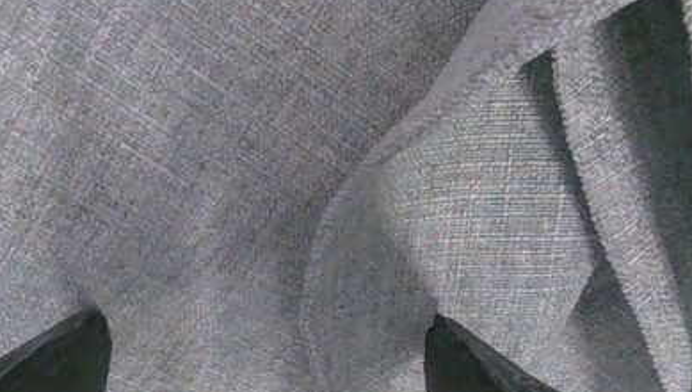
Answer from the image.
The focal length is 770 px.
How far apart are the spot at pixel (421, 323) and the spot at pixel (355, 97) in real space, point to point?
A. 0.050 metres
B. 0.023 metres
A

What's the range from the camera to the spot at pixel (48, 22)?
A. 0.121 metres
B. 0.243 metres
A

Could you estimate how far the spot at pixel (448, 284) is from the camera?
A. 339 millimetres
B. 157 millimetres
B

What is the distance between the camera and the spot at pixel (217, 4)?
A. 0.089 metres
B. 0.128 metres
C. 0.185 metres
B

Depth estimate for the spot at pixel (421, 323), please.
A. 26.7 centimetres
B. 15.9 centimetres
B

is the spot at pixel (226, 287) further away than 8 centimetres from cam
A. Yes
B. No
A

